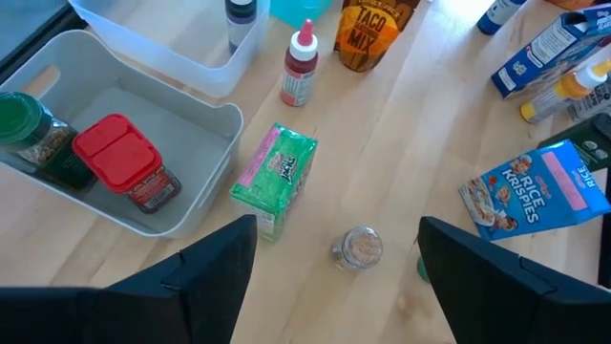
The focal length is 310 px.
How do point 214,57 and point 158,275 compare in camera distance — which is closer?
point 158,275

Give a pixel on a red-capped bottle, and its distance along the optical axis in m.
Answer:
(298, 66), 0.323 m

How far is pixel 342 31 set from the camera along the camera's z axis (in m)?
0.39

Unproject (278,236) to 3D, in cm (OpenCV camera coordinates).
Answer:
(-3.0, 6.2, 31.3)

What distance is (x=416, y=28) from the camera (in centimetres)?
47.1

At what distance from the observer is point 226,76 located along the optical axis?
342 mm

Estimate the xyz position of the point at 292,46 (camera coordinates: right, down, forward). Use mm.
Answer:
(-16, -129, 309)

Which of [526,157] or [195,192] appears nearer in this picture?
[526,157]

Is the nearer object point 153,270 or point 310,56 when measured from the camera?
point 153,270

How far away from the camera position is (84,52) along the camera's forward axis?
30.1 centimetres

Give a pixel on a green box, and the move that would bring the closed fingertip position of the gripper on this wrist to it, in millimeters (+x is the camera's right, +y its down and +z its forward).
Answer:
[277,177], offset (-33, -17, 116)

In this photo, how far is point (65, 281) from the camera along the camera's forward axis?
0.952ft

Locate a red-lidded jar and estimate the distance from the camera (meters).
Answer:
(125, 163), 0.250 meters

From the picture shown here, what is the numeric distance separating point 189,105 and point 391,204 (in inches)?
10.01

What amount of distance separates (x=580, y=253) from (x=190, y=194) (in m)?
0.48

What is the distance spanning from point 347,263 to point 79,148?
25.4 cm

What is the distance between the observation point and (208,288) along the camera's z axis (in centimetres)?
6.9

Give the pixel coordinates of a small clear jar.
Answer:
(358, 246)

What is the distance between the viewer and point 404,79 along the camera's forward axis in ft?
1.42

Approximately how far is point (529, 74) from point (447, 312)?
438 mm

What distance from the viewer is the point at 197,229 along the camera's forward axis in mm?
324
